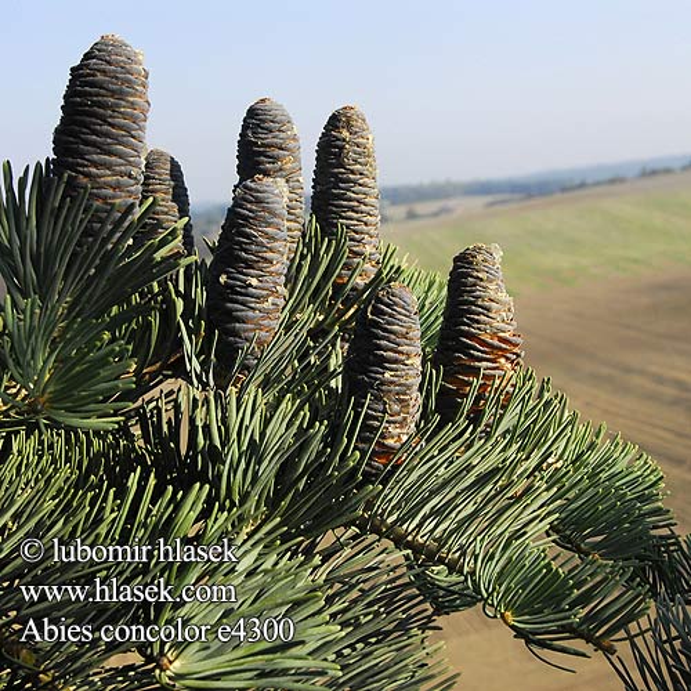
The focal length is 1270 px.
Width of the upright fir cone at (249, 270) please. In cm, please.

3.7

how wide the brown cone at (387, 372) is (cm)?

3.5

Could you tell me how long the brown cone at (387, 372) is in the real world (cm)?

8.8

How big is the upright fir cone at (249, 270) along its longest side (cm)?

9.6

